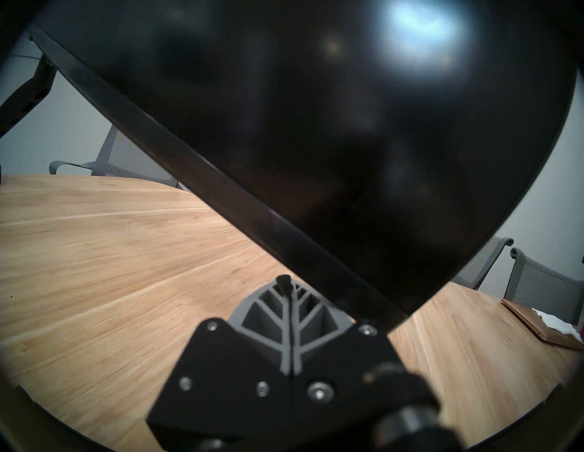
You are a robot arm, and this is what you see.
Query: Which would the camera see as farther away: the point at (182, 192) or the point at (410, 224)?
Result: the point at (182, 192)
Query: Which has the lower depth value, the point at (467, 268) or the point at (339, 370)?
Result: the point at (339, 370)
Query: How much distance separates the camera from the point at (133, 116)? Give it in inches.
Result: 3.1 inches
Query: does the camera sit more than 6 inches from the point at (439, 236)
Result: no
Query: Camera-to-point at (165, 95) range? Give it in inches.
Result: 3.0 inches
Query: Find the real distance, not the image one, between the point at (339, 370) and the point at (133, 116). Give it in inches.
Result: 4.5 inches
